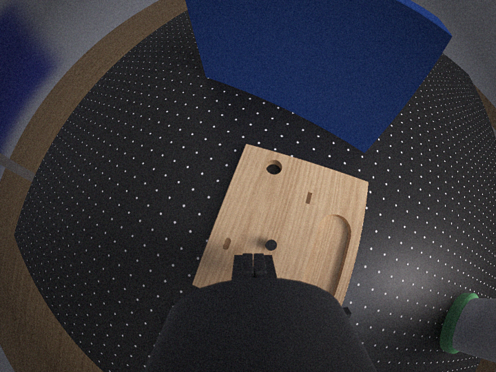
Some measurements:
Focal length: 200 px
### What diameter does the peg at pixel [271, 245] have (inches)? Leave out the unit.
0.4

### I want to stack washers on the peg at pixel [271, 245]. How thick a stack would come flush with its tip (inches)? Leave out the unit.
0.4

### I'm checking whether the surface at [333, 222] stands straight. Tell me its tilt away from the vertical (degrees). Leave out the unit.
90

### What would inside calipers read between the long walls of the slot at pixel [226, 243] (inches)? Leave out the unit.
0.2

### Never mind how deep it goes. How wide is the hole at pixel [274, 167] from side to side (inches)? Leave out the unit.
0.6

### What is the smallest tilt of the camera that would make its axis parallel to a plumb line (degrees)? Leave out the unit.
20

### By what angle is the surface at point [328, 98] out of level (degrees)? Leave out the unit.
90

